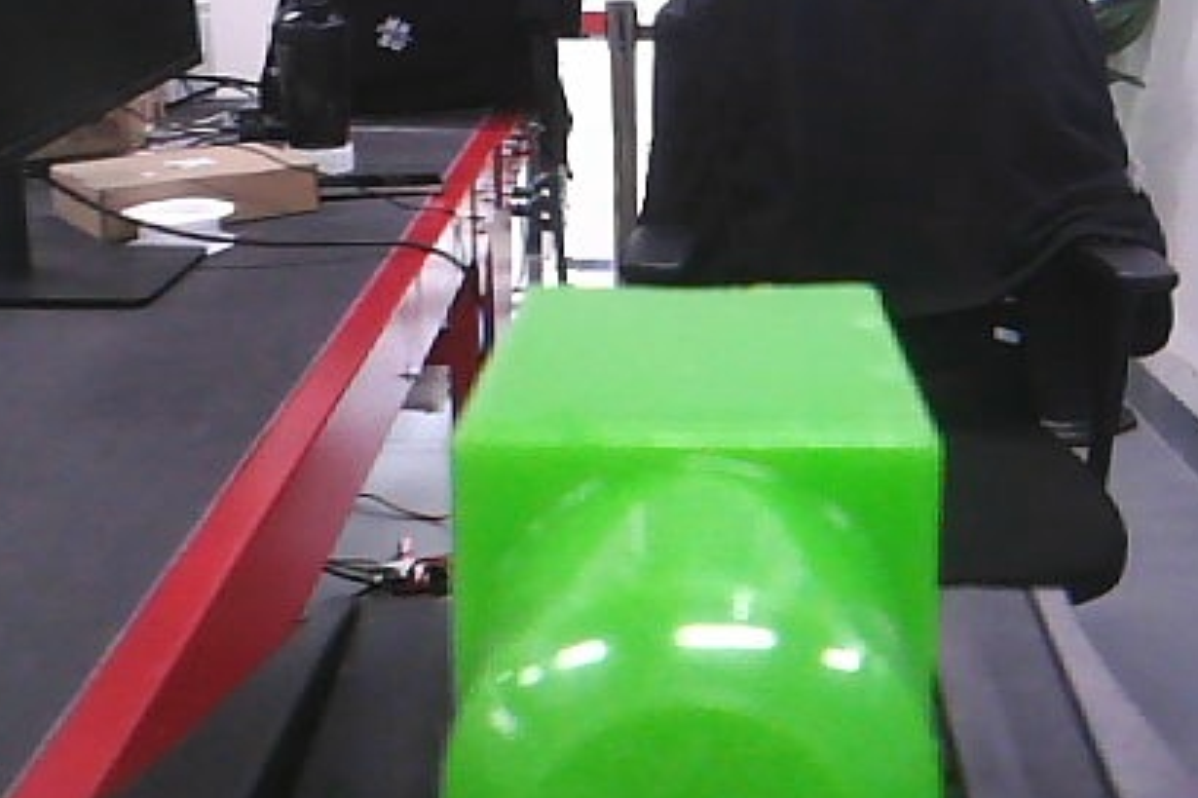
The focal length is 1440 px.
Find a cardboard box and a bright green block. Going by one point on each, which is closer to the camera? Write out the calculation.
Cardboard box: at (270, 179), depth ≈ 152.4 cm
Bright green block: at (691, 796), depth ≈ 7.5 cm
Depths: 7.5 < 152.4
Closer: bright green block
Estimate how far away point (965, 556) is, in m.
1.51
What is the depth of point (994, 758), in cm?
8.6
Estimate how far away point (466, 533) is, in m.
0.09
